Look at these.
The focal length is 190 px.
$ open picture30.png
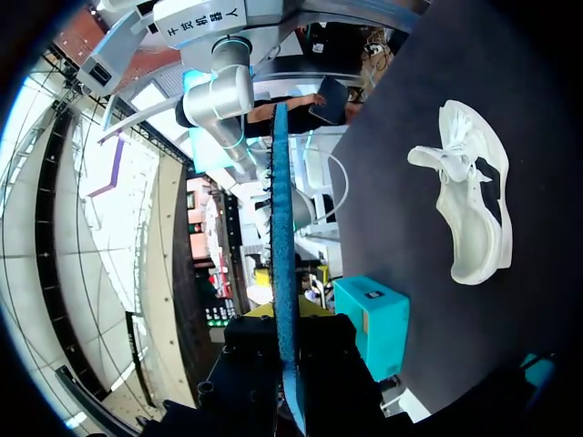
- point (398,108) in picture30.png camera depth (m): 0.38
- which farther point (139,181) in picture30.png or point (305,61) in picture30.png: point (139,181) in picture30.png
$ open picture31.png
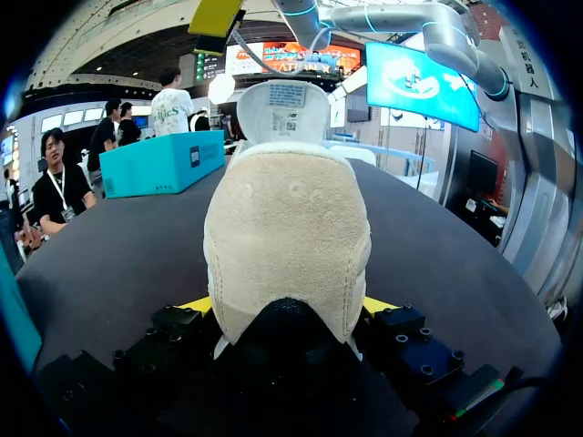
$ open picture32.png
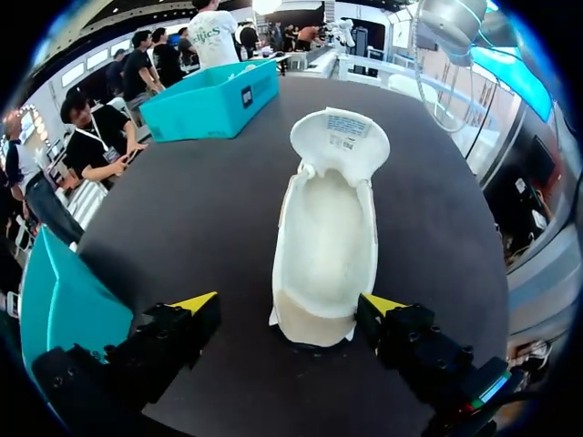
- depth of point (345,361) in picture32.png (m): 0.17
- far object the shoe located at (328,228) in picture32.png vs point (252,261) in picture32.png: point (252,261) in picture32.png
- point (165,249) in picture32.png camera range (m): 0.25
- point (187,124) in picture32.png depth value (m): 0.39
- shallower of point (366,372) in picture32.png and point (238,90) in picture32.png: point (366,372) in picture32.png
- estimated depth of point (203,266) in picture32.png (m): 0.24
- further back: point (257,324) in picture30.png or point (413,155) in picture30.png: point (413,155) in picture30.png
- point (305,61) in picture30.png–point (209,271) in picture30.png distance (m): 6.74
